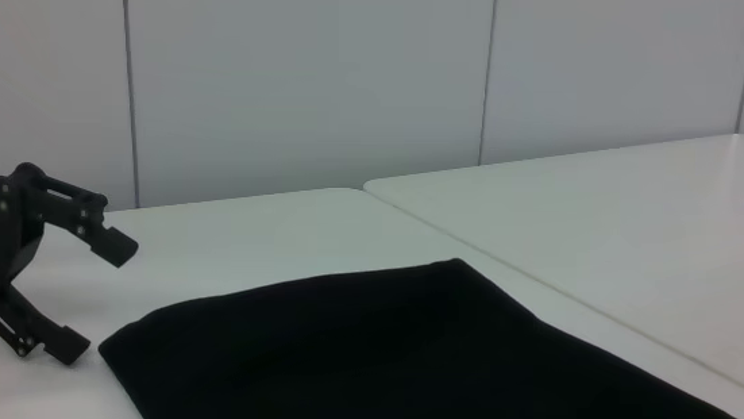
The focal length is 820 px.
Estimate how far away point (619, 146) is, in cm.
103.0
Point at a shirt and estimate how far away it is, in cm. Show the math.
Pixel: (426, 403)
Edge pixels: (131, 398), (696, 398)
Apparent span = 696 - 131 = 565 px
True span ~ 29.8 cm
Depth = focal length * true span / apparent span = 820 * 29.8 / 565 = 43.2 cm
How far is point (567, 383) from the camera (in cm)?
45.3
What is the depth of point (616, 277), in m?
0.607
